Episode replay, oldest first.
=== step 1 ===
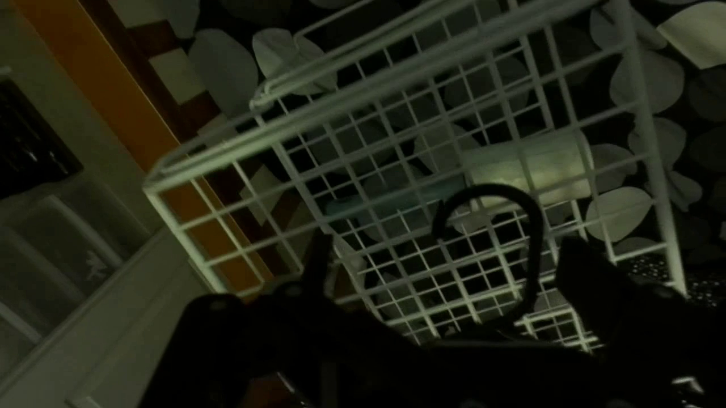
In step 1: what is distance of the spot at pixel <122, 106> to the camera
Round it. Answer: The spot at pixel <122, 106> sits 44 cm from the camera.
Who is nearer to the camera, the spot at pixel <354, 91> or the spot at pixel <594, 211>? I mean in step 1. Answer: Of the spot at pixel <354, 91> and the spot at pixel <594, 211>, the camera is closer to the spot at pixel <354, 91>.
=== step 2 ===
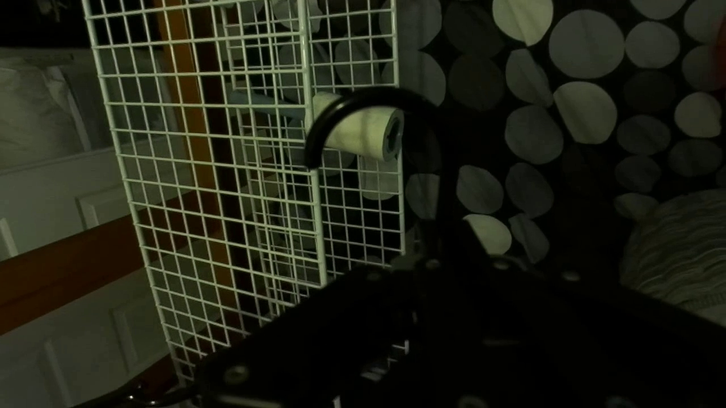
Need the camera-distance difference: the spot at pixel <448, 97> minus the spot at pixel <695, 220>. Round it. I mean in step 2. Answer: The distance from the camera to the spot at pixel <448, 97> exceeds that to the spot at pixel <695, 220> by 17 cm.
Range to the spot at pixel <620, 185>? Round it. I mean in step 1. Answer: From the lens, the spot at pixel <620, 185> is about 55 cm away.
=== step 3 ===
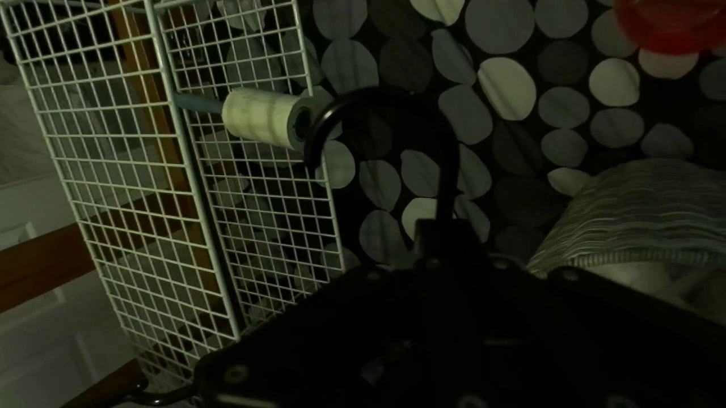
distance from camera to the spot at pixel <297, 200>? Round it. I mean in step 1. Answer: From where the picture was taken, the spot at pixel <297, 200> is about 68 cm away.
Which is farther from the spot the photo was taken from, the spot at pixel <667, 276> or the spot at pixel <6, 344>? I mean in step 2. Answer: Out of the spot at pixel <667, 276> and the spot at pixel <6, 344>, the one further from the camera is the spot at pixel <6, 344>.
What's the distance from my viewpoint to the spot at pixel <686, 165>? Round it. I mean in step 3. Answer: The distance between the lens and the spot at pixel <686, 165> is 44 cm.
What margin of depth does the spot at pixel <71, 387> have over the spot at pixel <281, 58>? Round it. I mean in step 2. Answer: The camera's distance to the spot at pixel <71, 387> is greater than its distance to the spot at pixel <281, 58> by 66 cm.
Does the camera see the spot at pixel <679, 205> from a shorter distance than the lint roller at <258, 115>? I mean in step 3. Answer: yes
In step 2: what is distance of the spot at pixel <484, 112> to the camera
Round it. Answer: From the lens, the spot at pixel <484, 112> is about 59 cm away.
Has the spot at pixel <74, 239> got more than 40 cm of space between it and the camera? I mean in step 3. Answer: yes
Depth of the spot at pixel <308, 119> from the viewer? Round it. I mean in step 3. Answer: The spot at pixel <308, 119> lies at roughly 50 cm from the camera.
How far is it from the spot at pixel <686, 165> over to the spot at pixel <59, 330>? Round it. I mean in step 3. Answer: The real-world distance between the spot at pixel <686, 165> and the spot at pixel <59, 330> is approximately 169 cm.
